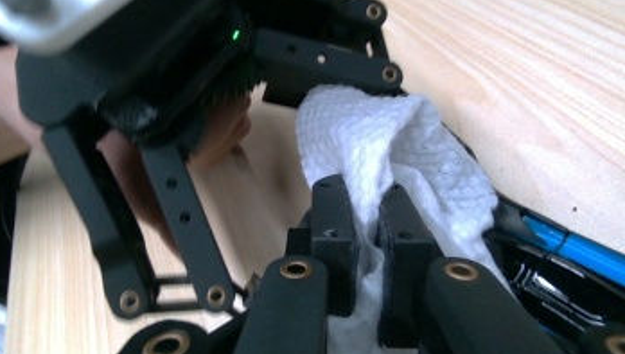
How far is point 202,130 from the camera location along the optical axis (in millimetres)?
115

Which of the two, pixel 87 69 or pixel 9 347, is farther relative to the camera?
pixel 9 347

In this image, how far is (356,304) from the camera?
81 millimetres

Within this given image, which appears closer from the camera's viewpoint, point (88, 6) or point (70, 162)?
point (88, 6)

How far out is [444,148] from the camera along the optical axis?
10.4cm

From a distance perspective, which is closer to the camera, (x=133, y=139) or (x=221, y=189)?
(x=133, y=139)

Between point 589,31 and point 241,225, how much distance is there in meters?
0.171

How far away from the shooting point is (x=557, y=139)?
0.465 feet

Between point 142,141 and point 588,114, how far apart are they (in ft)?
0.501

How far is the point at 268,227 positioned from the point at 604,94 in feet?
0.463

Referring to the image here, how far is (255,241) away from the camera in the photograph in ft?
0.553

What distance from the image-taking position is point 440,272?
0.067 metres

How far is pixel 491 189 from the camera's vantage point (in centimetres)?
10.2

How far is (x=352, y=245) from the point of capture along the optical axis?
0.074m

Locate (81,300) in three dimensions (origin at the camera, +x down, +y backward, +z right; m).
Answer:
(0.060, -0.186, -0.111)

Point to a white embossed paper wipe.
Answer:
(403,155)

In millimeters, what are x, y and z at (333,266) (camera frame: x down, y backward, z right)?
(17, -75, 4)

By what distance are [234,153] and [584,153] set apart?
153 millimetres
